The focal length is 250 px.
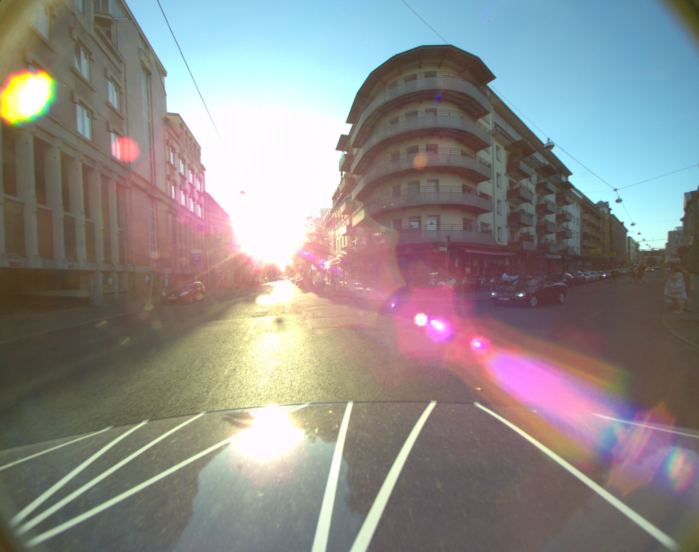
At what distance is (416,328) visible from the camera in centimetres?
755

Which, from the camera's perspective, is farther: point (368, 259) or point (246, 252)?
point (246, 252)

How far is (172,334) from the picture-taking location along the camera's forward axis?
744cm

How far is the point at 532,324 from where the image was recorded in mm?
8194

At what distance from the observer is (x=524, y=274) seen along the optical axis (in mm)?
30110

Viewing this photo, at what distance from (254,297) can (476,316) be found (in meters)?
16.6

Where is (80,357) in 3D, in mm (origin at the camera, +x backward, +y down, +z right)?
(-5498, 1758, -6057)

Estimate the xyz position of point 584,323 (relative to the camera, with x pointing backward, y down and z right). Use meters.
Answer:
(-8.20, 1.50, 7.80)

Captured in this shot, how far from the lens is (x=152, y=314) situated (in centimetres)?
1234

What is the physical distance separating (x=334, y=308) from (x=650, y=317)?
494 inches

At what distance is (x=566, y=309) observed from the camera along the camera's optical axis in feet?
36.7

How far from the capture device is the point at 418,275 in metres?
23.7

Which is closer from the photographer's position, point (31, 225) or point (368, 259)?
point (31, 225)

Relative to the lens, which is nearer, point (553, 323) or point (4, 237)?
point (553, 323)

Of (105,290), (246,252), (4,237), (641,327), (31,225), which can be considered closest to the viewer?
(641,327)

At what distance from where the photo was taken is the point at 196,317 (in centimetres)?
1061

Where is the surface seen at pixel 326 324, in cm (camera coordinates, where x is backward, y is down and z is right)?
(-816, 153, -80)

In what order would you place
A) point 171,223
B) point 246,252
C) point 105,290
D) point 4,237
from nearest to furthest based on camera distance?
point 4,237
point 105,290
point 171,223
point 246,252

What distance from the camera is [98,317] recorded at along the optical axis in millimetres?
11761

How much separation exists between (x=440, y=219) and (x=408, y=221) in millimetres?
2443

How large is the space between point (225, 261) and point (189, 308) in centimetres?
3114

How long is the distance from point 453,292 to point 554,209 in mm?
27979

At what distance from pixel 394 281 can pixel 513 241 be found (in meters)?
18.0
